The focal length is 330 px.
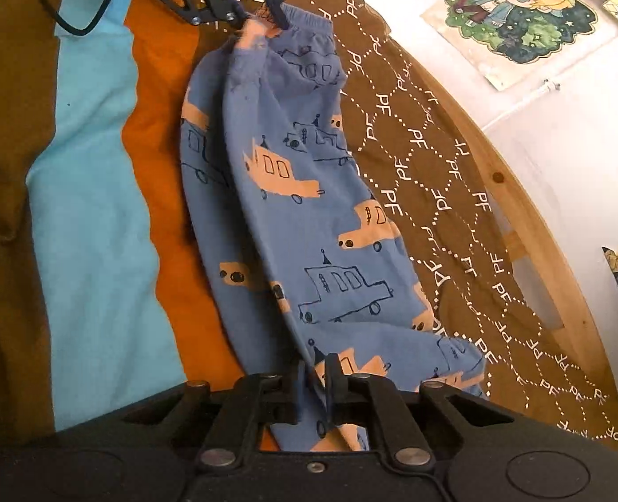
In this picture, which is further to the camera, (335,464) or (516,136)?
(516,136)

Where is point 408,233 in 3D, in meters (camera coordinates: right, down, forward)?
(0.112, -0.021, 0.365)

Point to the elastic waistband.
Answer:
(307, 20)

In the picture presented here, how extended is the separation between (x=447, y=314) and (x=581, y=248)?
1.279ft

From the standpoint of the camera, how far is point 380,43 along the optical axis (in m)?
0.431

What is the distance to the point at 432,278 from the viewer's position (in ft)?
1.071

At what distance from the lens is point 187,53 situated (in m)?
0.224

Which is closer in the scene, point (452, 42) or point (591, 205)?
point (591, 205)

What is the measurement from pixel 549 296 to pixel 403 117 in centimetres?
36.7

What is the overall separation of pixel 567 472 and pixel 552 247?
53.2 centimetres

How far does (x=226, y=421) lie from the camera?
66 mm

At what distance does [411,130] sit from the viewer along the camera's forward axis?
0.446 m

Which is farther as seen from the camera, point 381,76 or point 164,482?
point 381,76

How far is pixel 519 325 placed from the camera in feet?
1.270

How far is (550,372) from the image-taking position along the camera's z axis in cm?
34.9

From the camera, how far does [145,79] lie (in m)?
0.188

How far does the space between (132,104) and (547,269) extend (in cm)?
57.5

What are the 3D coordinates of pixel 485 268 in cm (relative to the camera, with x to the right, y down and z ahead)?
(25.0, 2.1, 42.4)
